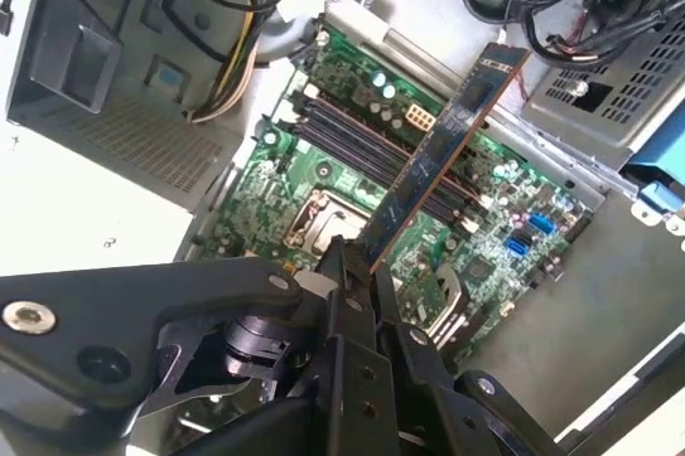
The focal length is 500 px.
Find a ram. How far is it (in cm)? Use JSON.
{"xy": [447, 151], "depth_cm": 14.2}
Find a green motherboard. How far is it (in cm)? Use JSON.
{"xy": [317, 182], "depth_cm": 36.4}
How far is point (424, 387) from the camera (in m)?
0.10
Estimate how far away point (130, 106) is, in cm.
29.5
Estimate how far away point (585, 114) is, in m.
0.27
